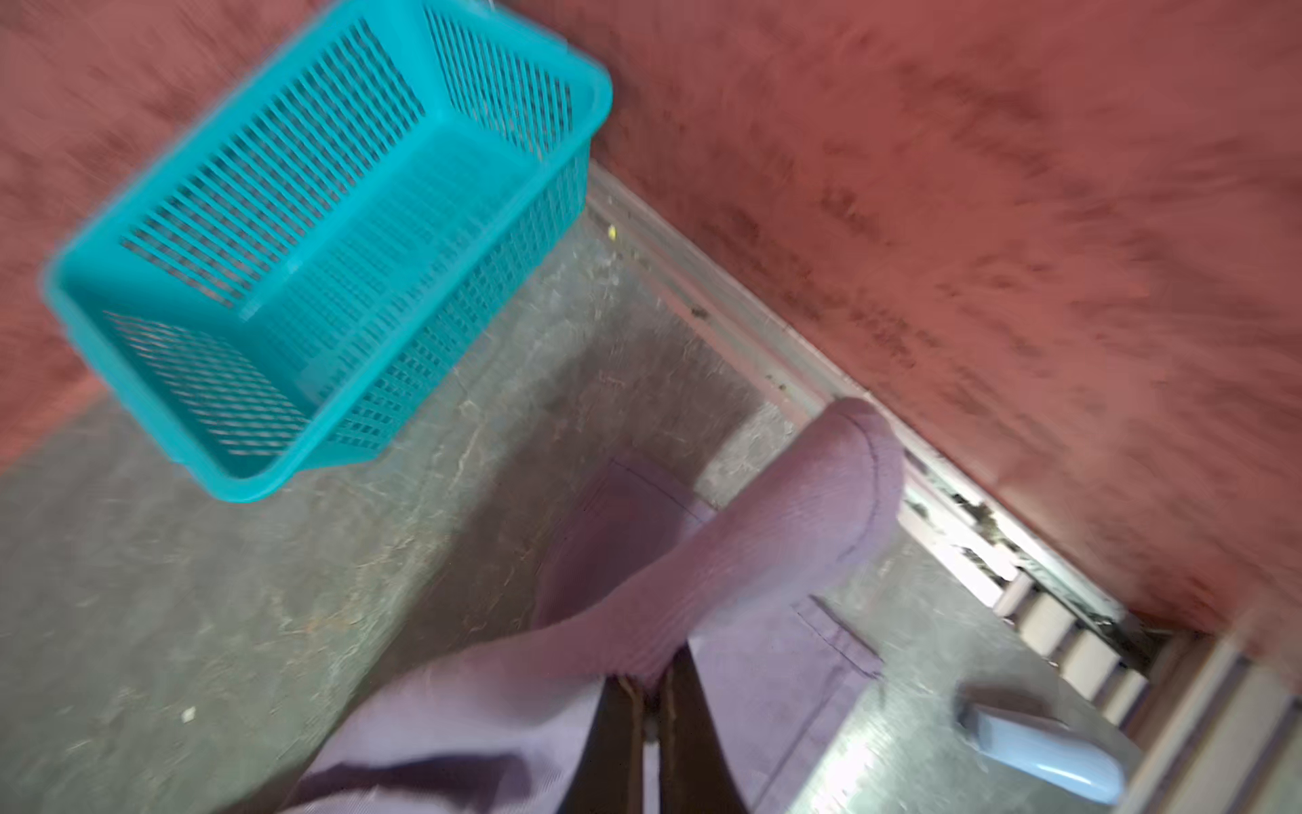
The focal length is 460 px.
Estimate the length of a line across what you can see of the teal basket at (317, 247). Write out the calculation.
True size ≈ 36.0 cm
Edges: (140, 423), (561, 40)
Apparent size = √((561 - 140)² + (423 - 40)²) = 569 px
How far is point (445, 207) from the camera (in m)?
0.43
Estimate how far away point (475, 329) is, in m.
0.37
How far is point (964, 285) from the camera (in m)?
0.25
